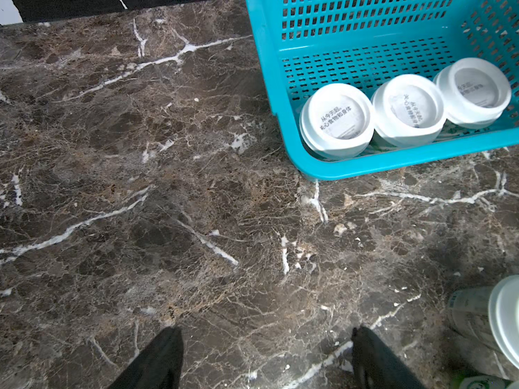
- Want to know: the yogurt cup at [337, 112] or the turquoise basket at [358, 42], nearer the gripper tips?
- The yogurt cup
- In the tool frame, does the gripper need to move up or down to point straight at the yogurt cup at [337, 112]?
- Up
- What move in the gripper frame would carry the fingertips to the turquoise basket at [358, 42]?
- 5.3 inches right, 5.1 inches up, 13.8 inches forward
